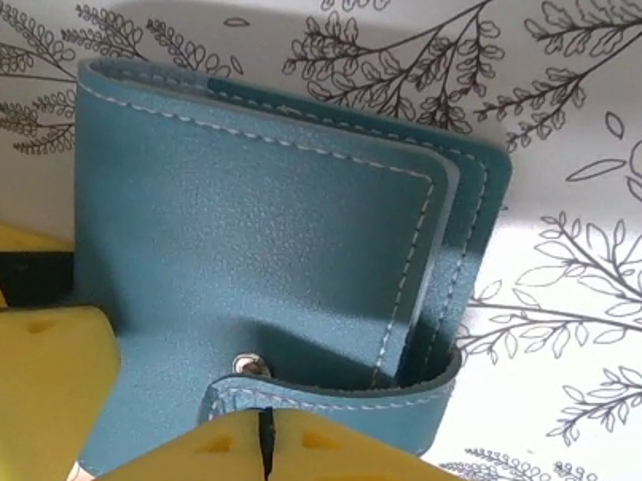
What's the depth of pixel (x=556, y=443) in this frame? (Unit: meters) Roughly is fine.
The camera is 0.14 meters from pixel (x=556, y=443).
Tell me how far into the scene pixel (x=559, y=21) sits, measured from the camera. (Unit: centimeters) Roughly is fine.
About 10 centimeters.
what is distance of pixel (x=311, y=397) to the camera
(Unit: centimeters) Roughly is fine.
11 centimeters.
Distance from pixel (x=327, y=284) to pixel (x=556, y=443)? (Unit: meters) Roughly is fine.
Roughly 0.07 meters.
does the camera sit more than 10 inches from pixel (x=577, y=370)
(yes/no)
no
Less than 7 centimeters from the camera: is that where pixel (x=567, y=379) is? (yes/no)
no
